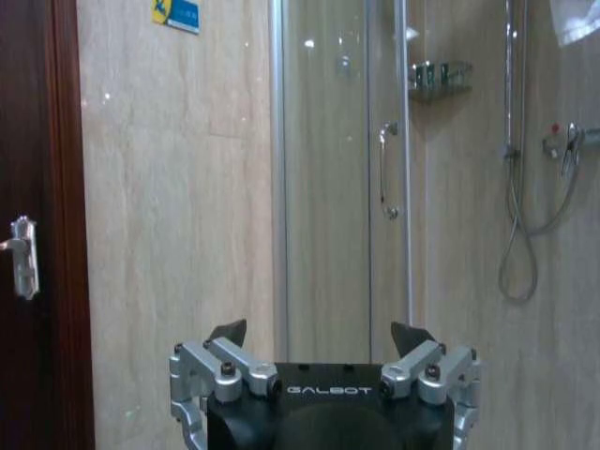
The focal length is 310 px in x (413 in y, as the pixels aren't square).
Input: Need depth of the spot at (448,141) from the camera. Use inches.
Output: That's 57.7 in.
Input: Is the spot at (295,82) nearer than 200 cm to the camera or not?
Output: yes
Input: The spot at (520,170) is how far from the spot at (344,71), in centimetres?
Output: Straight line: 87.0 cm.
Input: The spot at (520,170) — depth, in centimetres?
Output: Maybe 120.4 cm.
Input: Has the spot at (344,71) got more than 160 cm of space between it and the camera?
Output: no
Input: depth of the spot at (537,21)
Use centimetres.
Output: Looks like 115.6 cm.
